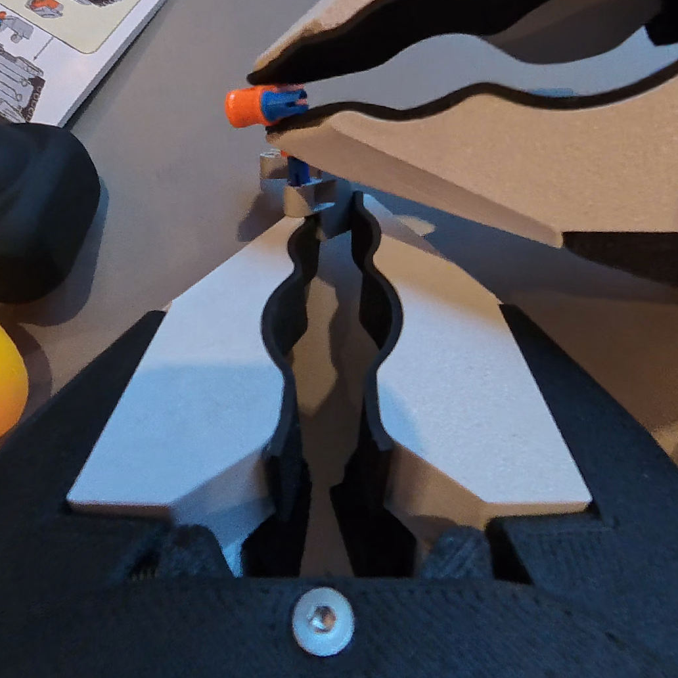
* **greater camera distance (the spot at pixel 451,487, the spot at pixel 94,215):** the spot at pixel 94,215
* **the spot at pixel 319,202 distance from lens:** 0.125 metres
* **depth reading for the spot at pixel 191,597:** 0.057 metres
